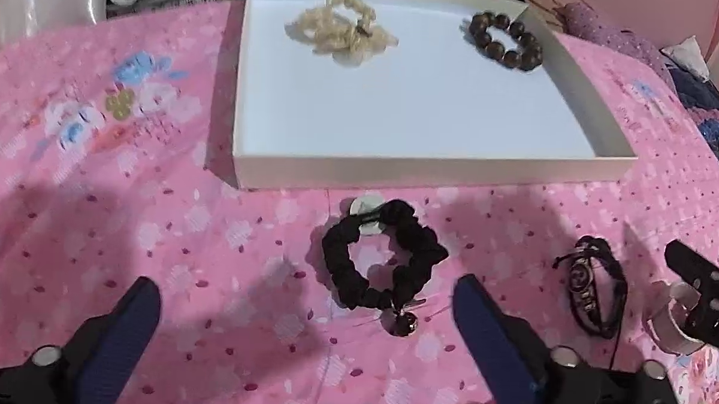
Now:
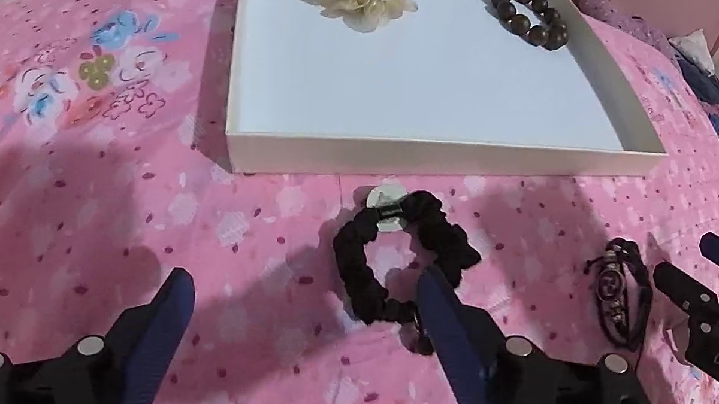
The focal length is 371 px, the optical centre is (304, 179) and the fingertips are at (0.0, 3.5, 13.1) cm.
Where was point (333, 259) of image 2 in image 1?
[322, 257]
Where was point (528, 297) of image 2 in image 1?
[499, 290]
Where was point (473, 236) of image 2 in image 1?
[444, 237]
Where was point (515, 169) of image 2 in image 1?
[486, 179]
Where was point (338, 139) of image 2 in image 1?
[326, 158]
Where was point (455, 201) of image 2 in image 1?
[429, 208]
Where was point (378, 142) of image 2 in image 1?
[358, 160]
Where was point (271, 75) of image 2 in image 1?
[270, 107]
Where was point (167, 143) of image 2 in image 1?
[183, 165]
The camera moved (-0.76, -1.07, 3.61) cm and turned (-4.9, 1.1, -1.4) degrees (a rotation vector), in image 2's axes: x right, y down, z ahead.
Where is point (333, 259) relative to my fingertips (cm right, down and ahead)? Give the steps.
In image 1: (322, 257)
Lens distortion: small
Without the rotation = (322, 257) rotated by (4.9, -1.1, 1.4) degrees = (313, 225)
Parallax in y = 225 - 259 = -34 px
Pixels from centre = 225 - 179 = 46 px
Depth = (focal length × move down - pixels from centre × move ahead) / parallax = (371 × (-1.07) - 46 × 3.61) / (-34) = (-396.97 - 166.06) / (-34) = -563.03 / (-34) = 16.6 cm
Right of the camera ≈ 1.4 cm
Down from the camera ≈ 3.7 cm
From the fingertips = (right, down, depth) - fingertips = (1.4, 3.7, 16.6) - (0.0, 3.5, 13.1) = (1.4, 0.2, 3.5) cm
If I closed now, would that point be between the fingertips? no
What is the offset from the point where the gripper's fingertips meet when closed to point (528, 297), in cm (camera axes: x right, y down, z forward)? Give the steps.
In image 1: (499, 290)
Lens distortion: too large to triangulate
Depth ≈ 16.0 cm
Right of the camera ≈ 11.7 cm
Down from the camera ≈ 6.2 cm
From the fingertips = (right, down, depth) - fingertips = (11.7, 6.2, 16.0) - (0.0, 3.5, 13.1) = (11.7, 2.7, 2.9) cm
If I closed now, would that point be between the fingertips? no
